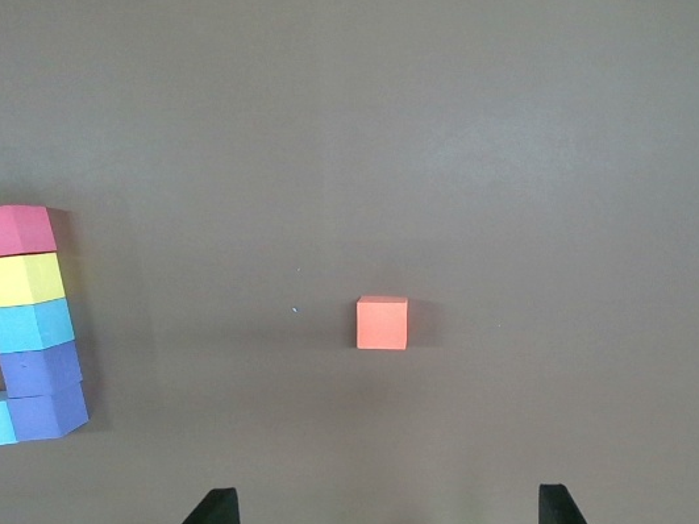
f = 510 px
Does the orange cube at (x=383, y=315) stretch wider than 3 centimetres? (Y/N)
Y
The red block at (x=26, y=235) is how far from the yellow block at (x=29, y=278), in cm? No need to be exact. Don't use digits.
six centimetres
